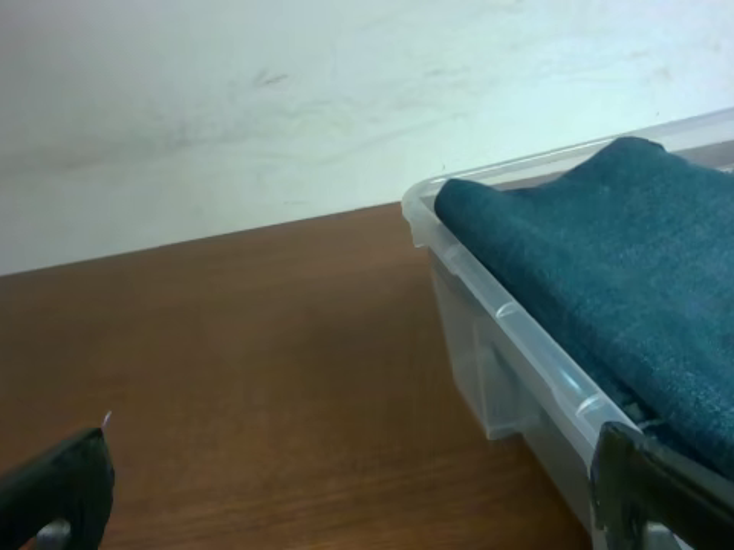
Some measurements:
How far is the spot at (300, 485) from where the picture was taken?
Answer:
0.292 metres
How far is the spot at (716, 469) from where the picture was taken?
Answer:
0.143 metres
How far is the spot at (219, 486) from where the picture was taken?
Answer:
0.299 metres
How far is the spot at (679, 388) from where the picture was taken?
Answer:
0.150 metres
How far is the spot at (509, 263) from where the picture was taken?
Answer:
0.202 metres
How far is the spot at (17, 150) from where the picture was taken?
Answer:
0.567 metres
